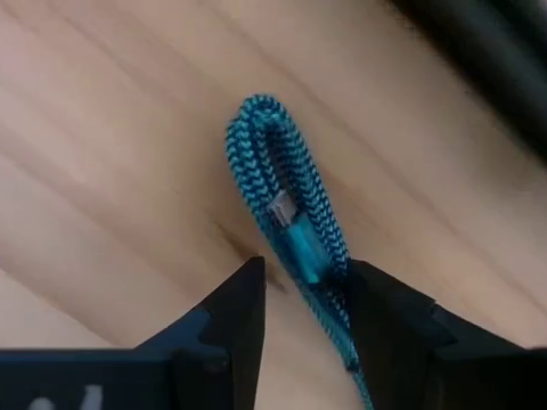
depth of the point at column 390, row 335
Answer in inches. Just the number. -> 3.0
The point at column 131, row 265 is it farther from camera than the point at column 188, row 384? Write 1 for yes and 0 for no. -> 1
The point at column 188, row 384 and the point at column 131, row 265: distance, in inches? Just the number. -> 3.5
